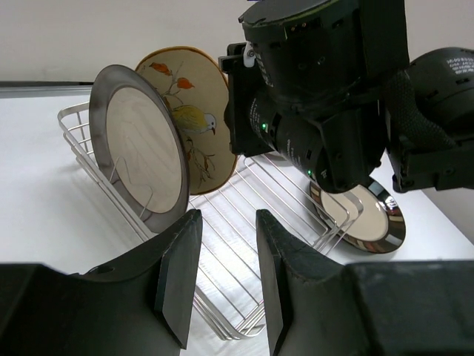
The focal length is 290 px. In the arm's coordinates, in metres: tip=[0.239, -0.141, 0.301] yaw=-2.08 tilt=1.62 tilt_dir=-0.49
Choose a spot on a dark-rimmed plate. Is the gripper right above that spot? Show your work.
Dark-rimmed plate: at (140, 148)
Where the gripper would land: (167, 345)
Offset right in the picture ≈ -0.081 m
Offset up in the picture ≈ 0.200 m
Picture right, in the arm's axes = (cos(yaw), sin(yaw)) = (cos(-2.08), sin(-2.08)) = (-0.487, -0.873)
Picture up, in the arm's axes = (-sin(yaw), cos(yaw)) = (0.873, -0.487)
Move = offset right × picture right + offset up × picture up = -0.081 × (-0.487, -0.873) + 0.200 × (0.873, -0.487) = (0.214, -0.027) m
New position = tip + move = (0.239, -0.141) + (0.214, -0.027) = (0.453, -0.168) m
Distance to move = √(0.214² + (-0.027)²) = 0.216 m
Lined up (within 0.02 m)? 0.216 ≥ 0.02, so no
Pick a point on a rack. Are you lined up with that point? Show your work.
Rack: at (244, 222)
Where the gripper would land: (167, 345)
Offset right in the picture ≈ 0.103 m
Offset up in the picture ≈ 0.201 m
Picture right, in the arm's axes = (cos(yaw), sin(yaw)) = (cos(-2.08), sin(-2.08)) = (-0.487, -0.873)
Picture up, in the arm's axes = (-sin(yaw), cos(yaw)) = (0.873, -0.487)
Move = offset right × picture right + offset up × picture up = 0.103 × (-0.487, -0.873) + 0.201 × (0.873, -0.487) = (0.125, -0.188) m
New position = tip + move = (0.239, -0.141) + (0.125, -0.188) = (0.364, -0.329) m
Distance to move = √(0.125² + (-0.188)²) = 0.226 m
Lined up (within 0.02 m)? 0.226 ≥ 0.02, so no
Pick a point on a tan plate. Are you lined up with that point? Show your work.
Tan plate: at (191, 111)
Where the gripper would land: (167, 345)
Offset right in the picture ≈ -0.026 m, after correcting for the viewing angle (in raw pixels, the point is right of the landing spot)
Offset up in the picture ≈ 0.203 m
Picture right, in the arm's axes = (cos(yaw), sin(yaw)) = (cos(-2.08), sin(-2.08)) = (-0.487, -0.873)
Picture up, in the arm's axes = (-sin(yaw), cos(yaw)) = (0.873, -0.487)
Move = offset right × picture right + offset up × picture up = -0.026 × (-0.487, -0.873) + 0.203 × (0.873, -0.487) = (0.190, -0.076) m
New position = tip + move = (0.239, -0.141) + (0.190, -0.076) = (0.429, -0.217) m
Distance to move = √(0.190² + (-0.076)²) = 0.205 m
Lined up (within 0.02 m)? 0.205 ≥ 0.02, so no
